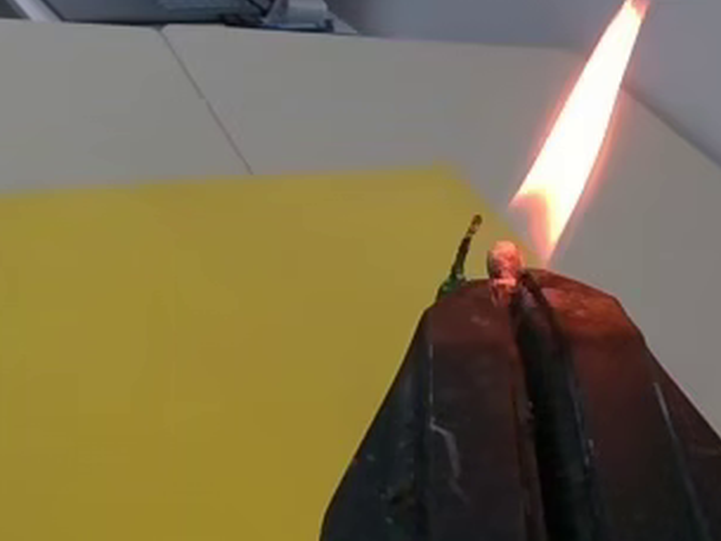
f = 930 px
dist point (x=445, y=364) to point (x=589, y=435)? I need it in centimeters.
1.3 cm
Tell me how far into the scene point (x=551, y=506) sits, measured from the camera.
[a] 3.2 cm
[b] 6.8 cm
b
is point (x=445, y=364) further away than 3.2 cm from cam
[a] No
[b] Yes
b
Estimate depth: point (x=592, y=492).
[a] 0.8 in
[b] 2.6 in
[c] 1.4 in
b
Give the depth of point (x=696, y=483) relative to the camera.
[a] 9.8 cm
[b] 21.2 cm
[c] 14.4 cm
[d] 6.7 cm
d
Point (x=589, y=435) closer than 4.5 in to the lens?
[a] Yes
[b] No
a
